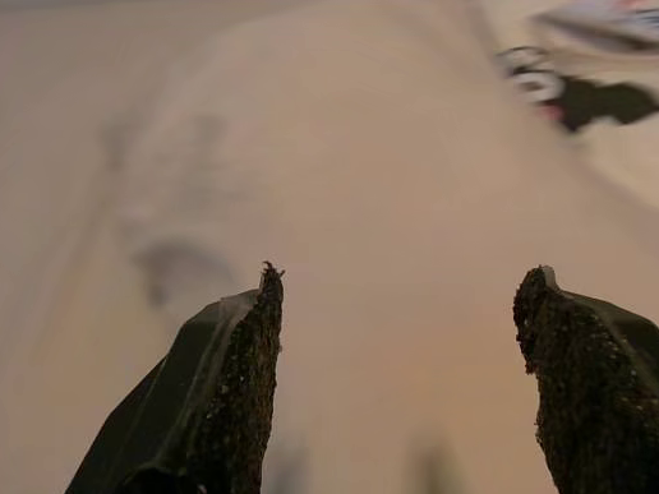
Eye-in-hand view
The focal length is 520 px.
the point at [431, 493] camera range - 19.9cm.
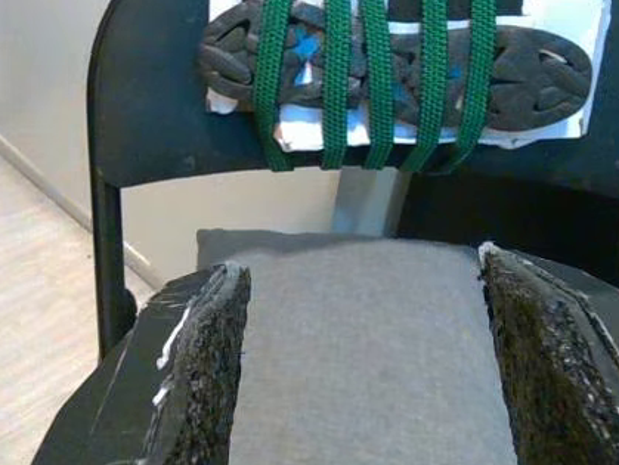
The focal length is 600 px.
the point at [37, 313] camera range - 106.7cm.
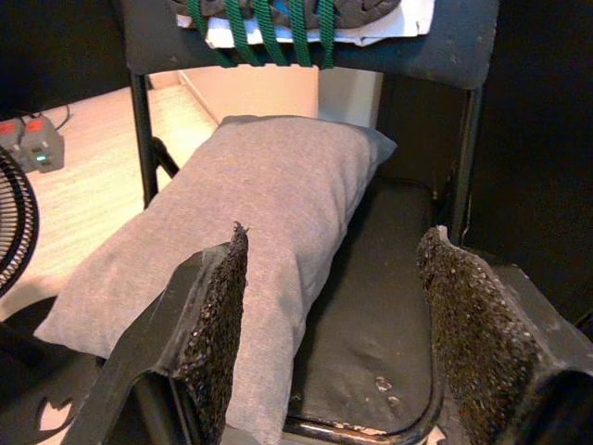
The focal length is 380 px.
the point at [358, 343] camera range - 42.3cm.
